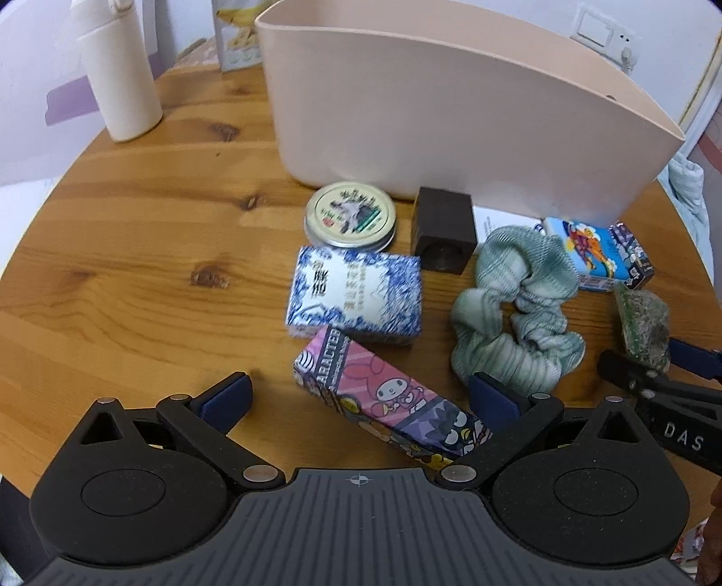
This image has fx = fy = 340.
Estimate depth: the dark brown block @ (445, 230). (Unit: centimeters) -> 17.4
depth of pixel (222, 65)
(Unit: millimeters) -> 339
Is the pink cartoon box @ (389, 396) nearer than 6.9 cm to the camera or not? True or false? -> false
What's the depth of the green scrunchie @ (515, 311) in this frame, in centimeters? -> 18.5
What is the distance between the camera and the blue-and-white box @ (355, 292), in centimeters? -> 16.1
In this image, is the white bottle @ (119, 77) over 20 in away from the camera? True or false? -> false
